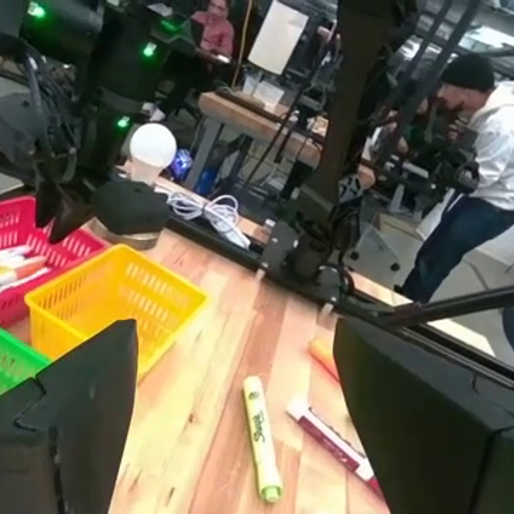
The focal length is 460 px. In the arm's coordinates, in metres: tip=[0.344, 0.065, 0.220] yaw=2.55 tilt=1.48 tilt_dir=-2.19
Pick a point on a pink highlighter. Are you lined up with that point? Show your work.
Pink highlighter: pixel (301, 413)
Spot straight below the gripper: below the picture
Offset right in the picture ≈ 0.165 m
Offset up in the picture ≈ 0.244 m
Picture right, in the arm's axes = (cos(yaw), sin(yaw)) = (cos(2.55), sin(2.55)) = (-0.830, 0.558)
Picture up, in the arm's axes = (-sin(yaw), cos(yaw)) = (-0.558, -0.830)
Move = offset right × picture right + offset up × picture up = 0.165 × (-0.830, 0.558) + 0.244 × (-0.558, -0.830) = (-0.273, -0.110) m
Target = tip + move = (0.344, 0.065) + (-0.273, -0.110) = (0.071, -0.045) m
Distance to move = √((-0.273)² + (-0.110)²) = 0.294 m
Lined up (within 0.02 m)? 0.294 ≥ 0.02, so no
